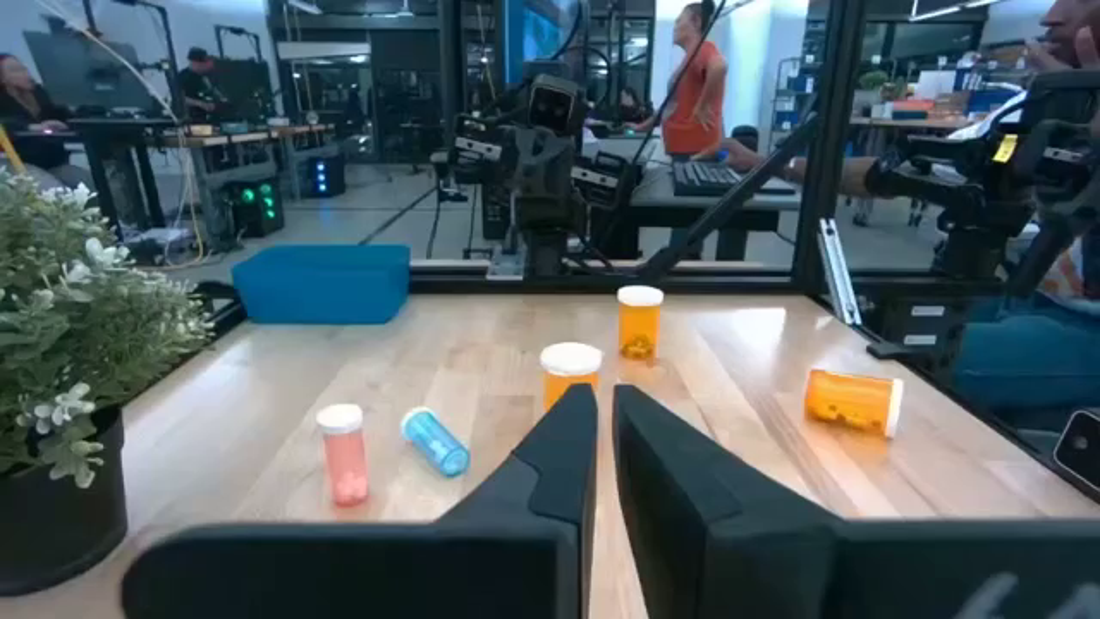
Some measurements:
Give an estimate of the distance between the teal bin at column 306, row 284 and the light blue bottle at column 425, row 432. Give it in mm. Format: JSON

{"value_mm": 314}

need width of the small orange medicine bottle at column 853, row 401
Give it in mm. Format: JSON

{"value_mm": 40}

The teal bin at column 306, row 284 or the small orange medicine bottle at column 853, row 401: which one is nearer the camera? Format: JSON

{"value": "small orange medicine bottle"}

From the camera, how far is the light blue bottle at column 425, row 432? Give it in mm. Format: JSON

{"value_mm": 402}

